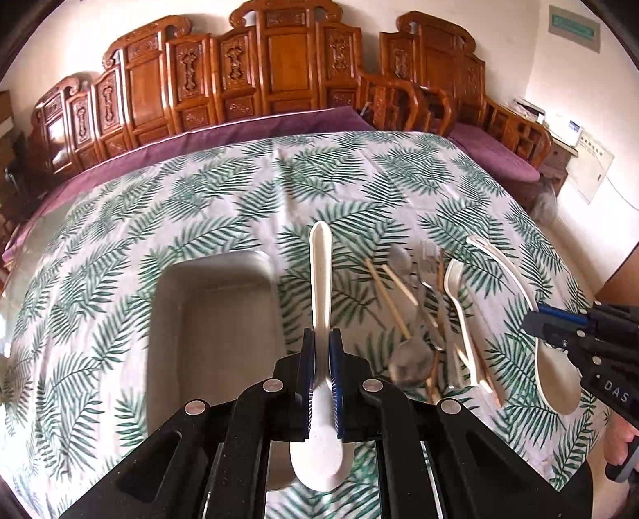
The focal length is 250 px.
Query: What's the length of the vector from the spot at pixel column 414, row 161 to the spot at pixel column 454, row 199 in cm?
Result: Around 14.3 cm.
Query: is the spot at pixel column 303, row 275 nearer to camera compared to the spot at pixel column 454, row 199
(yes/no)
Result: Yes.
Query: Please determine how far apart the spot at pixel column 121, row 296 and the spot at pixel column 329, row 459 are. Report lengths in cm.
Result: Around 32.4 cm.
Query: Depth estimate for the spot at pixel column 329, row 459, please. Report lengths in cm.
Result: Around 8.8 cm.
